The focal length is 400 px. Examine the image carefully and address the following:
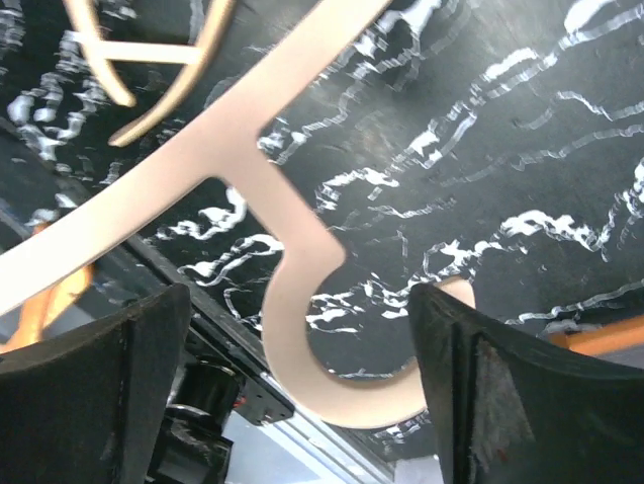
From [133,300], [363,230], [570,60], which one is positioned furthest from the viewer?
[133,300]

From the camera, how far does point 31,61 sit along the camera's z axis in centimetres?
26.4

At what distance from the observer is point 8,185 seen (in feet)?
1.11

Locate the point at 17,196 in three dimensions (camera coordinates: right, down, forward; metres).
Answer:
(-0.265, -0.039, 0.343)

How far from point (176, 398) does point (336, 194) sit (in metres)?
0.26

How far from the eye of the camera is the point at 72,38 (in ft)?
0.82

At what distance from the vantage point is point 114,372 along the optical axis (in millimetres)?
93

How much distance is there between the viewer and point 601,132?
22.4cm

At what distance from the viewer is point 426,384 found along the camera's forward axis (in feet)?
0.43

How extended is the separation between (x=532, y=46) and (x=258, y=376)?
1.259 feet

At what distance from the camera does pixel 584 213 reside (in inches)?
9.98

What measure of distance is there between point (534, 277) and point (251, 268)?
22.2 cm

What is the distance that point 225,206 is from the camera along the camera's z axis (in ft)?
1.00

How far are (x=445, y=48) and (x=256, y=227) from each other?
179mm

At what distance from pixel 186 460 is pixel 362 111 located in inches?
11.75

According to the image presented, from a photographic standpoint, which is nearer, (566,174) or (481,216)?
(566,174)

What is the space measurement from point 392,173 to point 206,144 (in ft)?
0.51

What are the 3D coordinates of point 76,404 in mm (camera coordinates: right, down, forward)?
(-49, 32, 78)

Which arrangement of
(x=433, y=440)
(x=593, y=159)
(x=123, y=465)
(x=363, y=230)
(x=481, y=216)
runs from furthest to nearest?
(x=433, y=440) → (x=363, y=230) → (x=481, y=216) → (x=593, y=159) → (x=123, y=465)

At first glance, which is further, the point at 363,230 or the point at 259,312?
the point at 259,312

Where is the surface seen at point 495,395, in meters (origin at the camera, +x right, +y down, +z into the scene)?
(0.036, 0.032, 0.081)

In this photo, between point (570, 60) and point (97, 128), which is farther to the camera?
point (97, 128)

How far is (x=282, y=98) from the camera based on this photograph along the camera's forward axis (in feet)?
0.46
